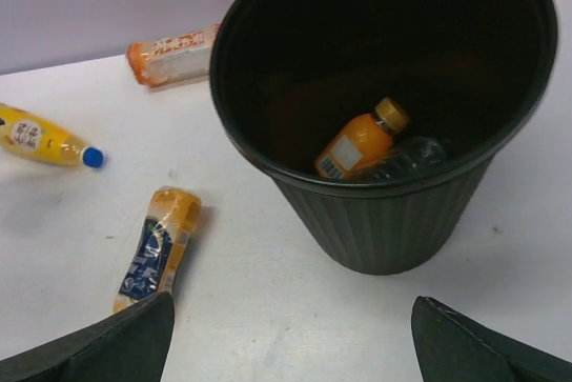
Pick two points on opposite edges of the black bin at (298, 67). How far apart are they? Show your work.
Real size ≈ 17.4 cm
Opposite edges: (230, 137), (511, 137)
Size in pixels = 511 - 230 = 281 px
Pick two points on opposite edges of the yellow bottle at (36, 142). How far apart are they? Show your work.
Real size ≈ 6.3 cm
Opposite edges: (30, 157), (46, 120)
Size in pixels = sqrt((46 - 30)^2 + (157 - 120)^2) = 40 px
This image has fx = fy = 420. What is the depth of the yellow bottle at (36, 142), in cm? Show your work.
Distance from the camera = focal length * real size / size in pixels = 420 * 6.3 / 40 = 66.2 cm
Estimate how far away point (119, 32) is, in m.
0.685
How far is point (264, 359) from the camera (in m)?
0.493
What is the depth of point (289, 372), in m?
0.482
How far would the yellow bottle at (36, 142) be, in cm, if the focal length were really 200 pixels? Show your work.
Distance from the camera = focal length * real size / size in pixels = 200 * 6.3 / 40 = 31.5 cm
